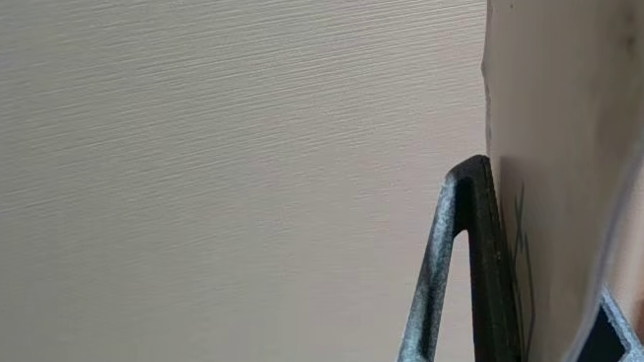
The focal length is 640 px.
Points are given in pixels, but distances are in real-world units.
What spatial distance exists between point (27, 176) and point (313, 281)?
12.0cm

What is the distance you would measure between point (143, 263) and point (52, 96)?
0.07m

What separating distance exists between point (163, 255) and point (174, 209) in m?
0.02

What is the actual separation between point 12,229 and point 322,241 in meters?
0.12

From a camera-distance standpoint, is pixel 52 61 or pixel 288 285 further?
pixel 288 285

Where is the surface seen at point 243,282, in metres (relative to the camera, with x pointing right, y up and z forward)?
(-0.032, -0.044, 0.282)

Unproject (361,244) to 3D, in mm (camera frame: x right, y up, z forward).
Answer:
(19, -29, 292)

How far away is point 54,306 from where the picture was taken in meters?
0.26

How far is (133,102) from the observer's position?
0.23 m

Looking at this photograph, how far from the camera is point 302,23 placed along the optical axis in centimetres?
23.5

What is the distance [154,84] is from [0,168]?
2.19 inches

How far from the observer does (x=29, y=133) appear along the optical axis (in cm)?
22.7

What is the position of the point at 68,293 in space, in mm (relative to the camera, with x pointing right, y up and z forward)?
(-93, -43, 259)

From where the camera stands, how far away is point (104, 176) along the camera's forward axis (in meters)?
0.24

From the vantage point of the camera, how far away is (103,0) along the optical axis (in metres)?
0.21

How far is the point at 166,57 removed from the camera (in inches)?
8.96

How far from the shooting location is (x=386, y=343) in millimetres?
331

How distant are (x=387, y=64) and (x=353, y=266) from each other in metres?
0.10

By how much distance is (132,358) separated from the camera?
283 mm

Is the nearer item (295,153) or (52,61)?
(52,61)

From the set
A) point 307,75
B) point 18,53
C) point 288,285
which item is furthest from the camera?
point 288,285

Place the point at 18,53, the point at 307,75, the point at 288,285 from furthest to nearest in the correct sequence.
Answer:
the point at 288,285, the point at 307,75, the point at 18,53
